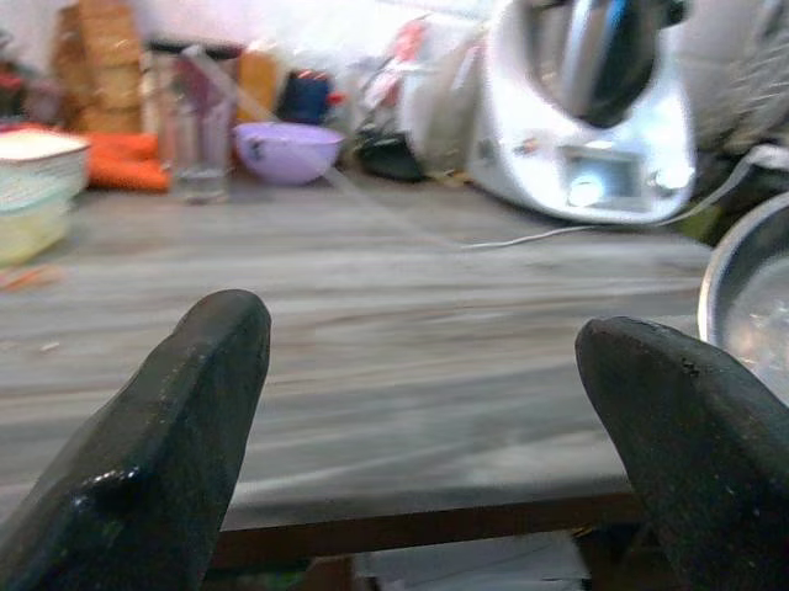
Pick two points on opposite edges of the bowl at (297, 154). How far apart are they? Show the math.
Real span ≈ 12.2 cm
Opposite edges: (237, 151), (337, 156)
Span in the image = √((337 − 237)² + (156 − 151)²) = 100 px
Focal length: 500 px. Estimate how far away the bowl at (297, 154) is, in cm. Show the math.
Depth = focal length × real span ÷ span in the image = 500 × 12.2 ÷ 100 = 61.0 cm
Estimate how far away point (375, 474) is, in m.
0.218
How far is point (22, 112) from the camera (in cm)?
59.4
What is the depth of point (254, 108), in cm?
68.2
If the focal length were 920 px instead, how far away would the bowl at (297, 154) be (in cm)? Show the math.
Depth = focal length × real span ÷ span in the image = 920 × 12.2 ÷ 100 = 112.2 cm
